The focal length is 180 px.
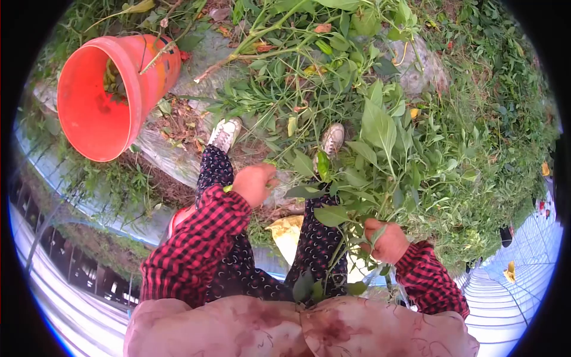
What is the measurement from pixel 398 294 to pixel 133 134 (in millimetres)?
796

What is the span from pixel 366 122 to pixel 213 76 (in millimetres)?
498

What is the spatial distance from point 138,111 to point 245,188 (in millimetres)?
285

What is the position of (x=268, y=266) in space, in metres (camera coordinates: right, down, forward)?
(-0.148, 0.637, 1.243)

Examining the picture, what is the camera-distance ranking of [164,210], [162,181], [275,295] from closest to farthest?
1. [275,295]
2. [162,181]
3. [164,210]

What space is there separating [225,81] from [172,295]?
58.9cm

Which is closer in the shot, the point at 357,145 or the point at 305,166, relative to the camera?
the point at 357,145

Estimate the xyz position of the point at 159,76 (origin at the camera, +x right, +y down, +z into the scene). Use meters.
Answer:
(-0.329, -0.266, 0.326)

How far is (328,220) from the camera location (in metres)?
0.442

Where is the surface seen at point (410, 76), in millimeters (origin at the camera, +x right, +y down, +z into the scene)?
(466, -396, 502)

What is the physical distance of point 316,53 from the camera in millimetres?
482

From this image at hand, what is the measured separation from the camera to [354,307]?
0.190 metres

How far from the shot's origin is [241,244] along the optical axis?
0.442m

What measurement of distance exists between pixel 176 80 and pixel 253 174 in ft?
1.679

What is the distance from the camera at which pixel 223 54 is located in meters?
0.457

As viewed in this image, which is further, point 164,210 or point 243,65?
point 164,210

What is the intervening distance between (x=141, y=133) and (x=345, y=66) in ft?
2.890

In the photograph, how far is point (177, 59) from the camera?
42.2cm

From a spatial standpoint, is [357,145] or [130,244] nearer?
[357,145]

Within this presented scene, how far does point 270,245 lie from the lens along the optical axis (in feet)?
3.952

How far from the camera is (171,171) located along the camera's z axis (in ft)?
2.455

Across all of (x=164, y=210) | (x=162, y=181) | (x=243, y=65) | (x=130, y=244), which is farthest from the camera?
(x=130, y=244)

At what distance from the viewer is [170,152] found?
70.9 centimetres
